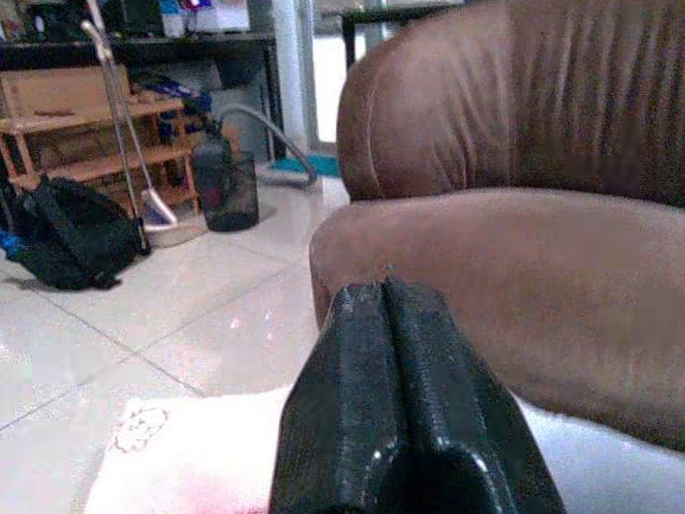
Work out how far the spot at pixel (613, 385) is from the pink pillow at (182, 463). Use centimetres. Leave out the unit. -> 50
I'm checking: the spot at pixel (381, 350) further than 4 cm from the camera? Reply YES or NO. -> YES
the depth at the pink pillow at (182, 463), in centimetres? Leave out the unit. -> 60
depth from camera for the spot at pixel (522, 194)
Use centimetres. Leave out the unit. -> 78
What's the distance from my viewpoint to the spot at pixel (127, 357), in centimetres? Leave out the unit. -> 103
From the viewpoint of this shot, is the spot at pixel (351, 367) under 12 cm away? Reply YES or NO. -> YES
